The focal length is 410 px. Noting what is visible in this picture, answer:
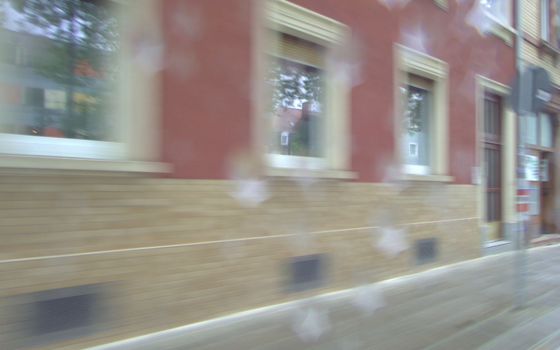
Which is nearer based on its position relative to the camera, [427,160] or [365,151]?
[365,151]

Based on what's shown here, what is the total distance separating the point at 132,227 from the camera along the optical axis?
379 centimetres

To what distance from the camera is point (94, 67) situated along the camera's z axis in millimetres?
4096

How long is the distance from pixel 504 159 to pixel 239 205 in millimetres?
7485

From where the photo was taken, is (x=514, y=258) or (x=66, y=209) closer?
(x=66, y=209)

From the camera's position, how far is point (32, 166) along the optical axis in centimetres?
324

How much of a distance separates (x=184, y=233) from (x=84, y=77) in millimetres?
1827

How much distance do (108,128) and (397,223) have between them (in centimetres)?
423

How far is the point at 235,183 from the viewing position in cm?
446

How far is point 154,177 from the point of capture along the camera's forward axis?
3.91 m

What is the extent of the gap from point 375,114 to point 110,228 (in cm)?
394

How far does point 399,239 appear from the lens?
616cm

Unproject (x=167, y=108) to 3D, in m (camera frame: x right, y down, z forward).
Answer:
(-1.08, -0.61, 3.98)

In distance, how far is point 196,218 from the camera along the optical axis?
4.16 m

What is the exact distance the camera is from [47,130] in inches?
142

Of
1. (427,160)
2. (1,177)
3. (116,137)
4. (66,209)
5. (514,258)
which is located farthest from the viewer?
(514,258)

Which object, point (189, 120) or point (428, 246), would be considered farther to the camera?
point (428, 246)

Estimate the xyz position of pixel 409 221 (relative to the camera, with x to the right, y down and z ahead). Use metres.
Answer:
(2.07, 0.72, 6.42)

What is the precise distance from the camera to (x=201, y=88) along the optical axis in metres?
4.23

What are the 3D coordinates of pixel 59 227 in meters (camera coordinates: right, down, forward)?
(-1.81, 0.42, 3.42)

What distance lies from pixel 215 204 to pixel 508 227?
740cm

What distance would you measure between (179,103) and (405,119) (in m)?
4.68

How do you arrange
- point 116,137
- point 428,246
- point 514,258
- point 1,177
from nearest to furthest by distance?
point 1,177
point 116,137
point 428,246
point 514,258
